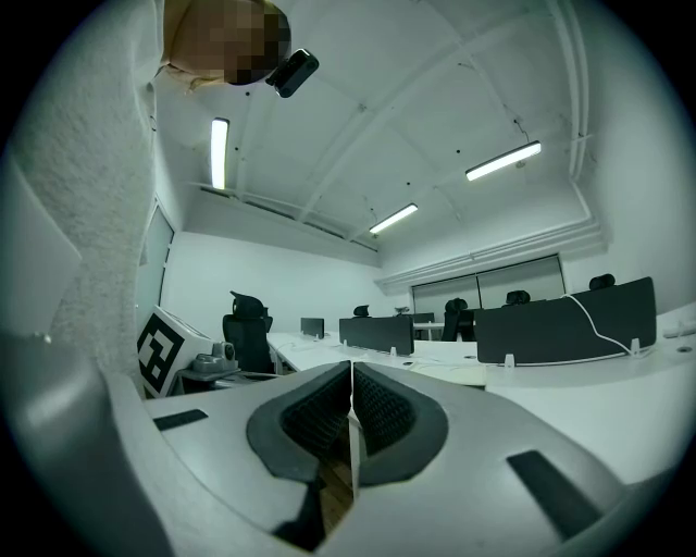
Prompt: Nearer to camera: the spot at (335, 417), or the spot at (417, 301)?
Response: That would be the spot at (335, 417).

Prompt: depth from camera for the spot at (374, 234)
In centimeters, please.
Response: That's 366 cm.

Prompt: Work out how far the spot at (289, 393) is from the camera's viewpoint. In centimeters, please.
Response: 6 cm, roughly.

